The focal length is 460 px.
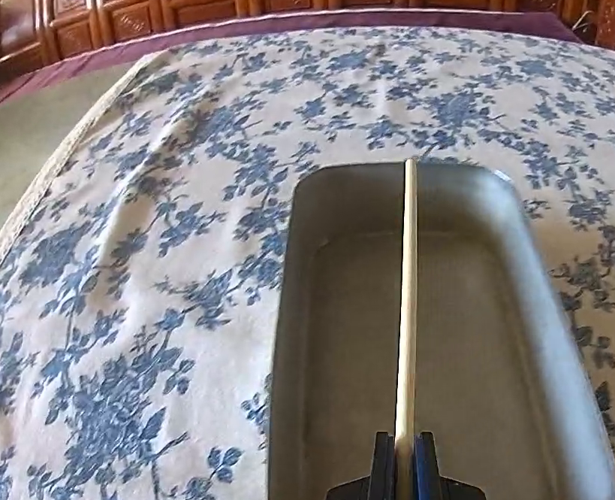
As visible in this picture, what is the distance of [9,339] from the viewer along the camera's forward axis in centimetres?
28.0

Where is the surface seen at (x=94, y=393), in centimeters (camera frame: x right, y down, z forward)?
(-12.7, 7.5, 23.8)

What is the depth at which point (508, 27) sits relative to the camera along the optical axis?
988 millimetres

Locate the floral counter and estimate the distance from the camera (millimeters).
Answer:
(105, 347), 260 millimeters

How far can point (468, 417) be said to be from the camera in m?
0.199

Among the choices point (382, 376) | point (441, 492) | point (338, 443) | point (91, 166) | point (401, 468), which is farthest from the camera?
point (91, 166)

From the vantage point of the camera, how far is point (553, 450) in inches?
6.89

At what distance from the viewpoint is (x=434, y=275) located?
0.265m

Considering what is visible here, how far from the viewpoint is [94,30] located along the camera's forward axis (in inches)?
49.99

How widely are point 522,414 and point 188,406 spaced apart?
0.170 meters

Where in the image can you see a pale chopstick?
[407, 302]

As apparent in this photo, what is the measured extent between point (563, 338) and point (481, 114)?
30.7 cm

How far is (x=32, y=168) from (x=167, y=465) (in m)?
0.418

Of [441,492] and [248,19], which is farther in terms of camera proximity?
[248,19]

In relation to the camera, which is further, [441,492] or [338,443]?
[338,443]

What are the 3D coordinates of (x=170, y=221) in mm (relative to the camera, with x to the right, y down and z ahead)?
(-105, -24, 341)

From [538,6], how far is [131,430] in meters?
1.396

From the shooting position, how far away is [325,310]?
10.06 inches

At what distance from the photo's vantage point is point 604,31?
0.871 meters
